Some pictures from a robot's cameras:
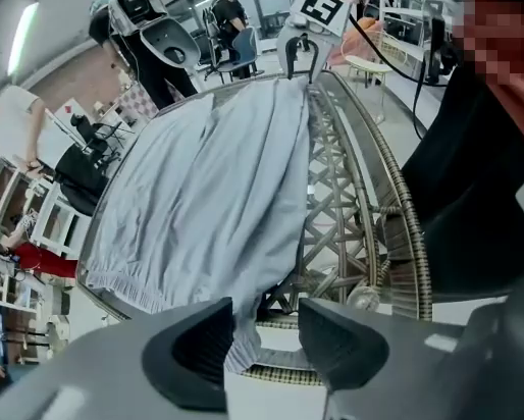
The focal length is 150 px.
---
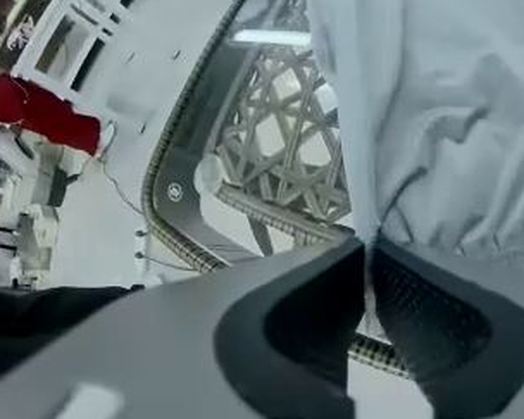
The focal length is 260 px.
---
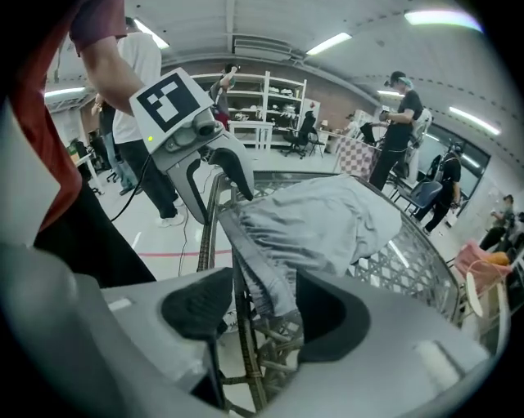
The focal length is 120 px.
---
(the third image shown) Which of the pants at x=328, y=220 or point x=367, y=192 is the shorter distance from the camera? the pants at x=328, y=220
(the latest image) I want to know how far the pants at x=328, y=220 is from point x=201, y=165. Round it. 242cm
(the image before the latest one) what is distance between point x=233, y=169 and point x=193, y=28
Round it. 186cm
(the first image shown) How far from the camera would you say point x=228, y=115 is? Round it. 29cm
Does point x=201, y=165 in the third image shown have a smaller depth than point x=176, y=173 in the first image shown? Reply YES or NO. NO
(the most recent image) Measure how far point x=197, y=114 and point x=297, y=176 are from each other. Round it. 36cm
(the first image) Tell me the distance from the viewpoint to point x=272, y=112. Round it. 26cm
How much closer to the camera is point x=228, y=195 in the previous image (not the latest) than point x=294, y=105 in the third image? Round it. 259cm
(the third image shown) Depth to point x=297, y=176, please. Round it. 41cm
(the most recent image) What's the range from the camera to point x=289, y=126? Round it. 325cm
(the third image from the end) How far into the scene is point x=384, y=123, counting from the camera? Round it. 113cm
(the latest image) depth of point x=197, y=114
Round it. 11cm
